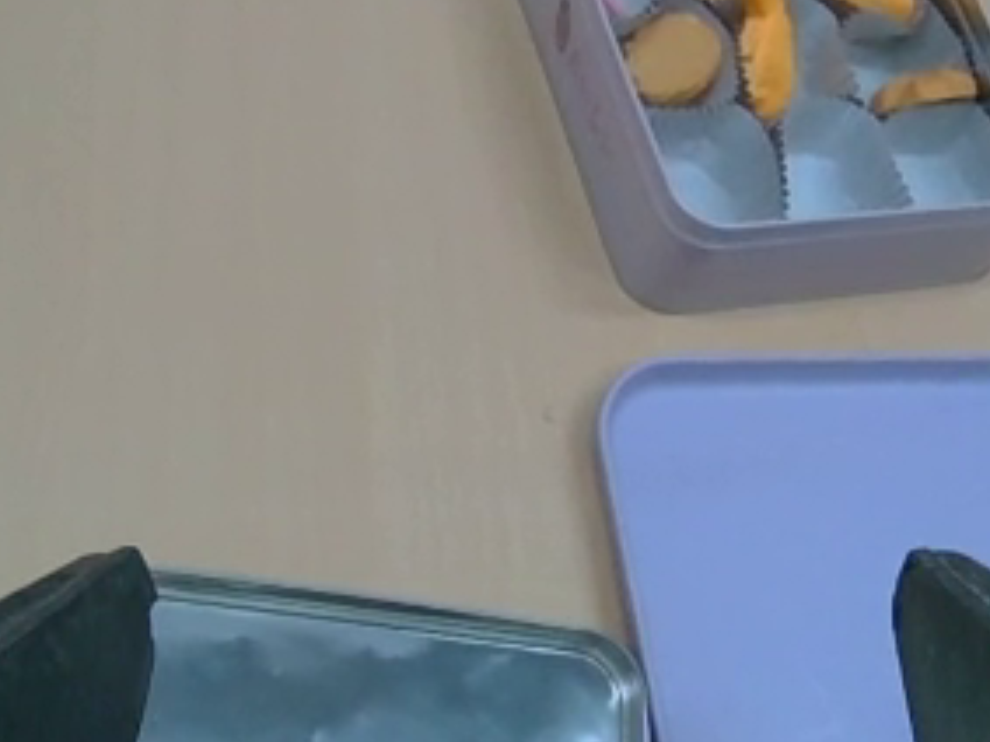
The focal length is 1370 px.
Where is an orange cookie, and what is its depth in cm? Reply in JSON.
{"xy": [673, 54], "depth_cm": 54.8}
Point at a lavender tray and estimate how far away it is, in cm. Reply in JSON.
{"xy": [771, 484], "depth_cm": 50.1}
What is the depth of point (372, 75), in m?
0.532
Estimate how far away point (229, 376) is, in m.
0.457
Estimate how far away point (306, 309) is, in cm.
47.8
